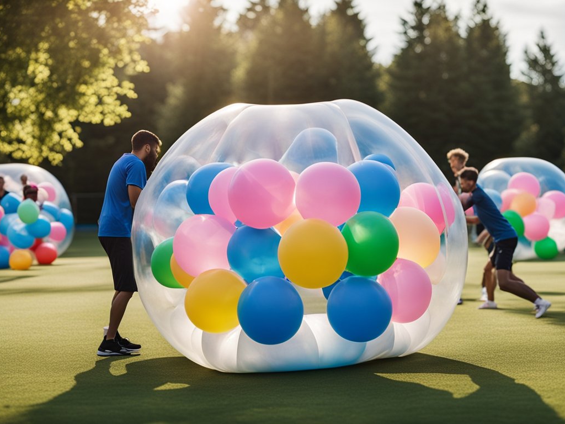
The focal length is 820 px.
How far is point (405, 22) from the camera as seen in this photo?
49.0 metres

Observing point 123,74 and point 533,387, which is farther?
point 123,74

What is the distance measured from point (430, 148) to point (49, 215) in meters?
29.5

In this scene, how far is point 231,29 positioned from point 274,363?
52.0m

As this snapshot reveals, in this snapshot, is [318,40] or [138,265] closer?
[138,265]

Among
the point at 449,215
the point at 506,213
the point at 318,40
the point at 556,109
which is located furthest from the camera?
the point at 556,109

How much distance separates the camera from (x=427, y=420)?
4650mm

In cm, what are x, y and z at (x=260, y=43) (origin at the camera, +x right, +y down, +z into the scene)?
(-120, -904, 4382)

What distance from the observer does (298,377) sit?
237 inches

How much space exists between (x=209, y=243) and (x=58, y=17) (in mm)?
13201

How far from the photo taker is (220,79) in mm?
47810

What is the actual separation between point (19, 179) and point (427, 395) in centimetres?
1577

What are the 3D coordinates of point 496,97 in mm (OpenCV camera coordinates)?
(12494, -6658, 47658)

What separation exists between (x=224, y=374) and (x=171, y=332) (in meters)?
0.61

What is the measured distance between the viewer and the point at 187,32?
49.6 meters

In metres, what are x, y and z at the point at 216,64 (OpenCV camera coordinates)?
(-3.87, -8.64, 48.06)

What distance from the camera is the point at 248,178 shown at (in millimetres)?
5826

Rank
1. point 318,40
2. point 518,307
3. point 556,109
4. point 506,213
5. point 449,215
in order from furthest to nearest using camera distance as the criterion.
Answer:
point 556,109
point 318,40
point 506,213
point 518,307
point 449,215

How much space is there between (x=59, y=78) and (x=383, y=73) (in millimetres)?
32385

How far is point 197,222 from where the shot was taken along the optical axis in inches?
243

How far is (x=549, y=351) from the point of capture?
6.76m

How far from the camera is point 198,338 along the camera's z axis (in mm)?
6357

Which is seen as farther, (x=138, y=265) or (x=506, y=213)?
(x=506, y=213)
